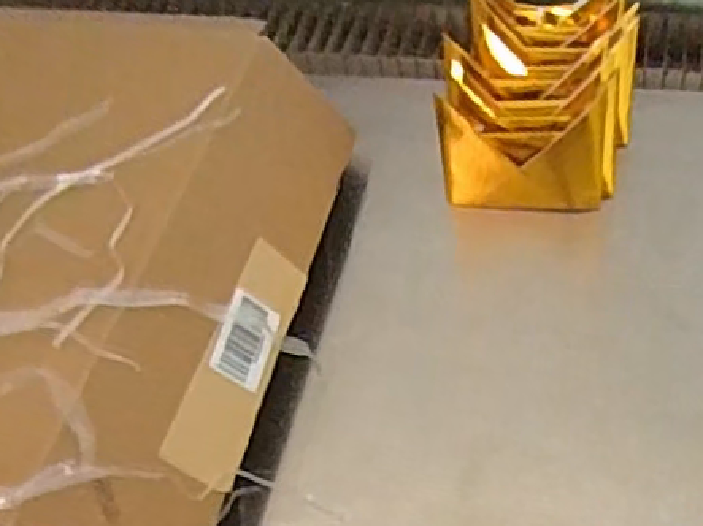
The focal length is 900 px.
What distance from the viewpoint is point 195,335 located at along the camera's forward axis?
0.465 metres

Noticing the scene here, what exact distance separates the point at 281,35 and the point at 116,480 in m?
0.425

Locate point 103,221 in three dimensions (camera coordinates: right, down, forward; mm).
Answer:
(-118, -18, 481)

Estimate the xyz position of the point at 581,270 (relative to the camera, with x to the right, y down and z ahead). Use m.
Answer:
(0.133, 0.003, 0.517)

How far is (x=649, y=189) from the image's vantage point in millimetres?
554

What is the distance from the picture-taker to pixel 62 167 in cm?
51.6

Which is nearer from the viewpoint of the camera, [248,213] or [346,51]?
[248,213]

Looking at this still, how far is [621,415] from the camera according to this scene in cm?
45.4

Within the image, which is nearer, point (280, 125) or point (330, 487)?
point (330, 487)

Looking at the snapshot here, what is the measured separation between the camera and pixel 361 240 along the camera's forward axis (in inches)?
23.29

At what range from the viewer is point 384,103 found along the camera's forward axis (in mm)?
669

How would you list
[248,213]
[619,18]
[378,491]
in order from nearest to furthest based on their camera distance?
[378,491] → [248,213] → [619,18]

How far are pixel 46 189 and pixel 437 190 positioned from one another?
22.4 centimetres

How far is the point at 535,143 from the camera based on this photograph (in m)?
0.538

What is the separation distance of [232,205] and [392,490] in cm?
17.3

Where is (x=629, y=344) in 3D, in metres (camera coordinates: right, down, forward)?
(0.151, 0.044, 0.478)

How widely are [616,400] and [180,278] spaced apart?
0.229 metres

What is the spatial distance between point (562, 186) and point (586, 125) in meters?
0.038

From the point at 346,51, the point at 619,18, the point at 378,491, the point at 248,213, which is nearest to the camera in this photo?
the point at 378,491

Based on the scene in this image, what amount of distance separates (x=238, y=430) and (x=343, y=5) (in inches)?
15.97

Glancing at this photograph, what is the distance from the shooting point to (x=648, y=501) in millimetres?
422

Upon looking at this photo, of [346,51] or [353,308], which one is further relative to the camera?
[346,51]

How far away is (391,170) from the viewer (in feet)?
2.042
